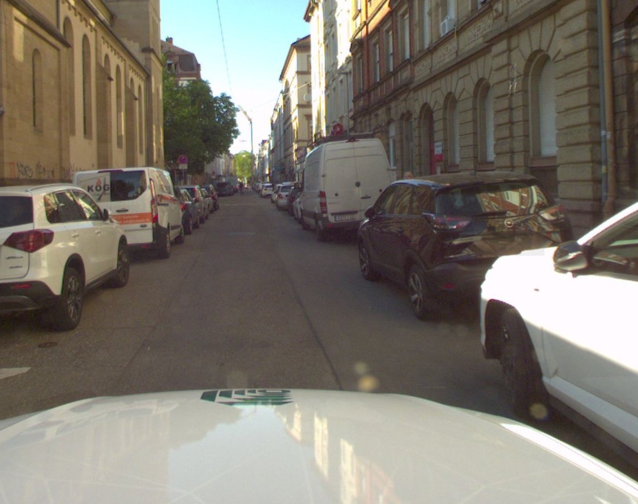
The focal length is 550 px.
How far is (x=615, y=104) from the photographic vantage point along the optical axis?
9230 mm

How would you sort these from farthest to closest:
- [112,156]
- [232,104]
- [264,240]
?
[232,104]
[112,156]
[264,240]

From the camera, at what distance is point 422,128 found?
61.7 feet

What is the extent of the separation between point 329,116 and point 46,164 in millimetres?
24639

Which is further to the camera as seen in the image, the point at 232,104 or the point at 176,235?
the point at 232,104

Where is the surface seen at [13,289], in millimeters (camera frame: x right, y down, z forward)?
(-2962, 375, 5012)

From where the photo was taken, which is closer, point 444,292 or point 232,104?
point 444,292

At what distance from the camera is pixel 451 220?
6000 millimetres

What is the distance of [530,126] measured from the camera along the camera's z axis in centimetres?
1170

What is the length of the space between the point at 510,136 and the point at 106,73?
59.4ft

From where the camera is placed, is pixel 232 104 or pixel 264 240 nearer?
pixel 264 240

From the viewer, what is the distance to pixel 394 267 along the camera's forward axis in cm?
731

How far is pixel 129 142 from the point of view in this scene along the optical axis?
29014 millimetres

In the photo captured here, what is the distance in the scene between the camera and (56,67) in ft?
54.5

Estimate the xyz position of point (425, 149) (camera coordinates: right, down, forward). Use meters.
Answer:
(3.46, -3.47, 18.90)

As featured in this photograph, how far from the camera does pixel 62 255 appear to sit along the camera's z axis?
5492mm

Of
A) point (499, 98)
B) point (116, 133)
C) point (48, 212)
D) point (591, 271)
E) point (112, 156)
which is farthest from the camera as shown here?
point (116, 133)

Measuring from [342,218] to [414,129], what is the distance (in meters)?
6.64

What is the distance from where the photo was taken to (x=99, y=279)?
6.98m

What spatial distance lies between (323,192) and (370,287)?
627cm

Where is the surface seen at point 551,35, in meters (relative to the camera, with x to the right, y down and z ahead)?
(4.19, -3.97, 10.44)

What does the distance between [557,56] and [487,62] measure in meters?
3.27

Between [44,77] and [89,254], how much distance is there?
39.6 feet
